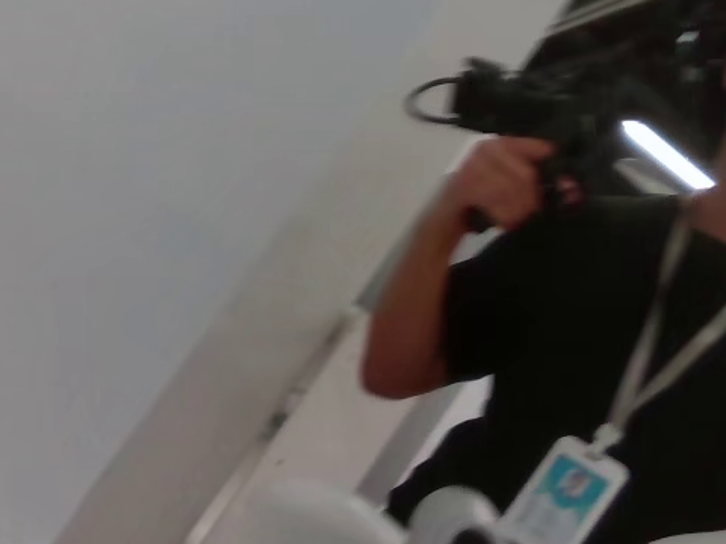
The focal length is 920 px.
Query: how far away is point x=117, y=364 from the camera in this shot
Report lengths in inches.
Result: Maybe 25.6 in.
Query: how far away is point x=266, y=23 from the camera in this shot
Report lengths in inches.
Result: Maybe 25.2 in.
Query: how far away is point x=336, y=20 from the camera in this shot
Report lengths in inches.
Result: Maybe 25.6 in.
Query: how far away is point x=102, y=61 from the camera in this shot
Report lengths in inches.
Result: Maybe 24.3 in.
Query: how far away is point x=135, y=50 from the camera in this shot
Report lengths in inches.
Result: Maybe 24.5 in.
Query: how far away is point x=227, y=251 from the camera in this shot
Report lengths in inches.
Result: Maybe 25.8 in.
